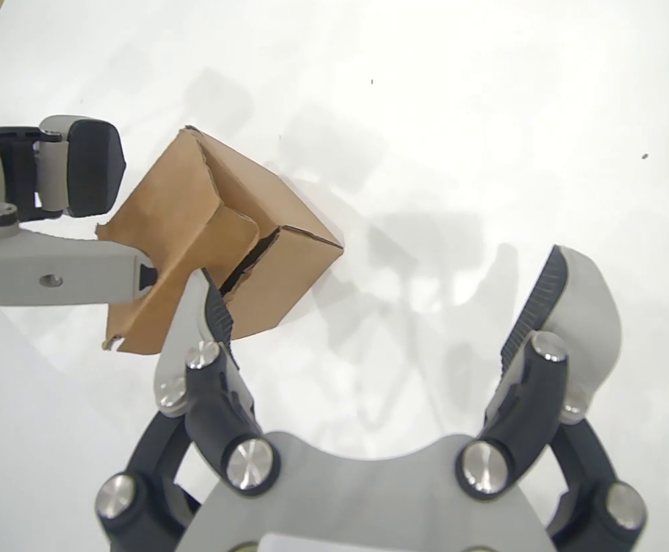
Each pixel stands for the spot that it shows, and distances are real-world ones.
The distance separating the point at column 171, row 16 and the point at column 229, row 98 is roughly 123 millimetres.
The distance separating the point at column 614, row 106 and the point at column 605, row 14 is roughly 62 millimetres.
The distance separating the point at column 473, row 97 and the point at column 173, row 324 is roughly 207 millimetres.
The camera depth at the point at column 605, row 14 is 156 millimetres.
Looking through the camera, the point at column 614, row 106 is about 157 millimetres away.
